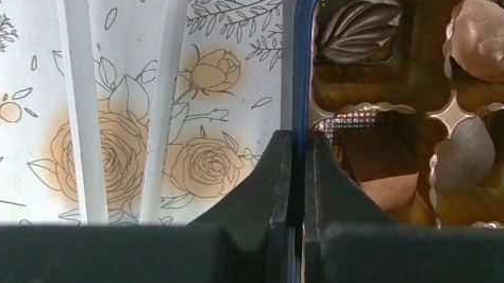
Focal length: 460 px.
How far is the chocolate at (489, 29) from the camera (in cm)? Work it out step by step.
Physical size ≈ 2.6 cm
Opposite edges: (489, 1), (489, 81)
Size in the image = 81 − 1 = 80 px
Distance = focal length × physical size / size in the image = 460 × 2.6 / 80 = 14.9 cm
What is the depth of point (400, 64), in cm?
15.8
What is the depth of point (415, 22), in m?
0.15
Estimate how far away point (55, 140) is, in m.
0.17
